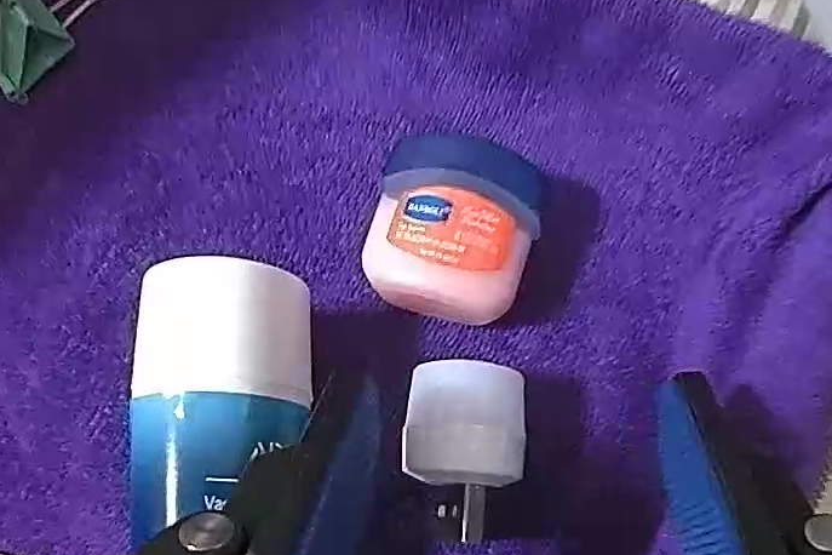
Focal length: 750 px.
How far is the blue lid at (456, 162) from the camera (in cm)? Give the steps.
Physical size ≈ 3.4 cm
Edge pixels: (395, 145), (543, 186)
Size in the image = √((543 - 395)² + (186 - 145)²) = 154 px
Distance = focal length × physical size / size in the image = 750 × 3.4 / 154 = 16.6 cm
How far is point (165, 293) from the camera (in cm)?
12.7
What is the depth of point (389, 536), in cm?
13.9
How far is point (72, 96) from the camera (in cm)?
18.9
